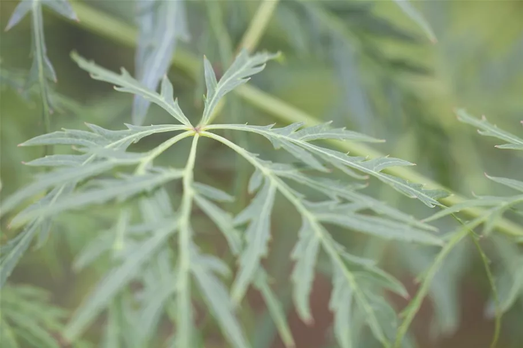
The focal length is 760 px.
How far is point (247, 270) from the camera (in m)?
0.259
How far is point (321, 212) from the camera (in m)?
0.281
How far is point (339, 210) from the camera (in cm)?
28.1
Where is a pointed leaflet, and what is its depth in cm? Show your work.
Pixel: (349, 161)
Edge pixels: (208, 127), (445, 196)
Apparent size = sqrt((445 - 208)^2 + (196 - 127)^2) = 247 px
Actual size: about 8.5 cm
Depth = focal length * actual size / apparent size = 760 * 8.5 / 247 = 26.2 cm
